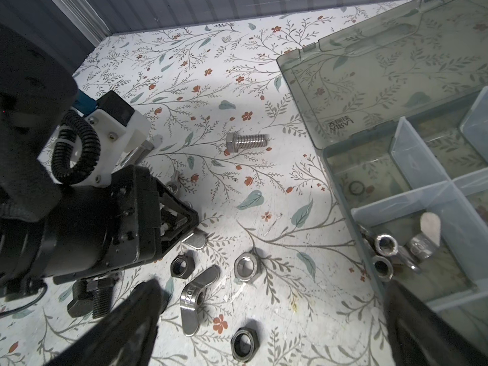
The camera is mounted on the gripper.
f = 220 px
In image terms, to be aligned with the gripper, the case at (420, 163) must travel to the left.
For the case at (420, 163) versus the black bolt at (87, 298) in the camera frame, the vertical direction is up.
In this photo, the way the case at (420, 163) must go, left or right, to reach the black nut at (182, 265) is left.
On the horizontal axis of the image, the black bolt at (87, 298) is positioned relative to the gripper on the left.
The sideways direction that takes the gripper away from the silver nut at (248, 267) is right.
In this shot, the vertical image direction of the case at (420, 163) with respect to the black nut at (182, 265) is up.
